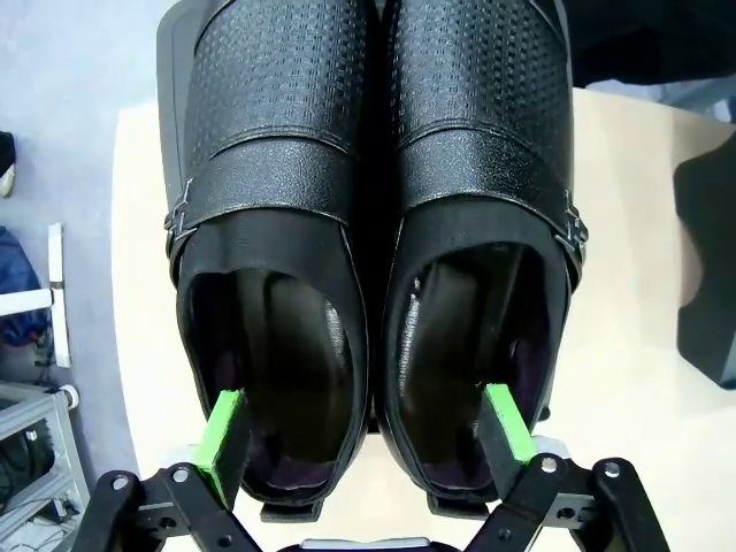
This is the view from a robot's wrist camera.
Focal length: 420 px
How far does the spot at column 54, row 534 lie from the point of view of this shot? The z-distance from the camera to the spot at column 54, row 534 is 41.3 in.
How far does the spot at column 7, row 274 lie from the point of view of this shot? The z-distance from the camera to the spot at column 7, row 274 is 45.0 in.
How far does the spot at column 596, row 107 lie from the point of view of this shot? The z-distance from the camera to the spot at column 596, row 107 is 11.2 in.
